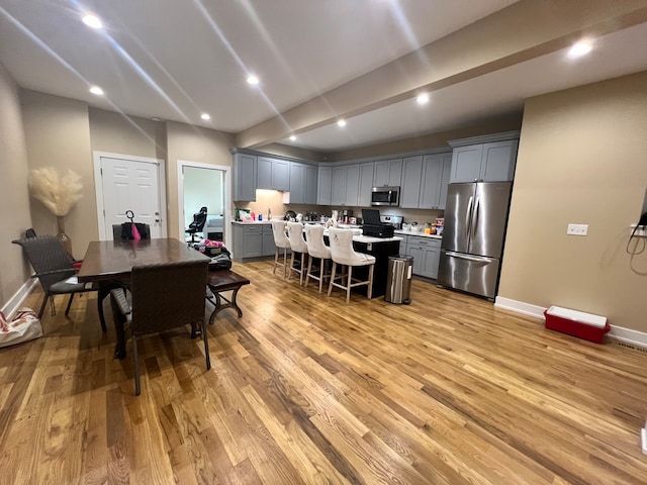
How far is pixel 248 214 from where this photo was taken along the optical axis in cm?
596

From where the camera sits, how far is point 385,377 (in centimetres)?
207

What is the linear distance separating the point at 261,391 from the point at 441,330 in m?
2.02

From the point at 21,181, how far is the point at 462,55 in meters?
5.35

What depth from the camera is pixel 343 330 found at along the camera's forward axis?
111 inches

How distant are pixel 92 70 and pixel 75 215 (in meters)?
2.40

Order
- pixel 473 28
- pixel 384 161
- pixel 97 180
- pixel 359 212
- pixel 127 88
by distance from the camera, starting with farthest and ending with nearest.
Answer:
1. pixel 359 212
2. pixel 384 161
3. pixel 97 180
4. pixel 127 88
5. pixel 473 28

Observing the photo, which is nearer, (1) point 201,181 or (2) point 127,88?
(2) point 127,88

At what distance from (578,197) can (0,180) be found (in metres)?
6.33

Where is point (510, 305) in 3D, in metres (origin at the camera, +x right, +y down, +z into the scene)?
(2.54, 0.86, 3.61)

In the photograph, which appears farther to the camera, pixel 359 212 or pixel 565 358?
pixel 359 212

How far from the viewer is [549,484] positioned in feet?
4.27

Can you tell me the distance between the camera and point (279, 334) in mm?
2654

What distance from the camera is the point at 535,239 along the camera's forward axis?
11.0ft

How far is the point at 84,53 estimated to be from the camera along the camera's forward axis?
2748 mm

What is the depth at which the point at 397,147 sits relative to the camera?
5.76 meters

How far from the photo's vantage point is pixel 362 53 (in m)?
2.56

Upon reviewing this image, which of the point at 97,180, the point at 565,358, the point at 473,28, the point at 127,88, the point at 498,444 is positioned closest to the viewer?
the point at 498,444

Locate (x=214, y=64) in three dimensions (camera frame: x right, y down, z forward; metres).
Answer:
(-1.19, -1.95, 2.89)

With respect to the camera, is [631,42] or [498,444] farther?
[631,42]

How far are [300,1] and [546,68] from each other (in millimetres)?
2459

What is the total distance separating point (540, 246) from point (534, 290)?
58 cm

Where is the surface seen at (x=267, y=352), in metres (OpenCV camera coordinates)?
(-0.50, 0.97, 2.34)
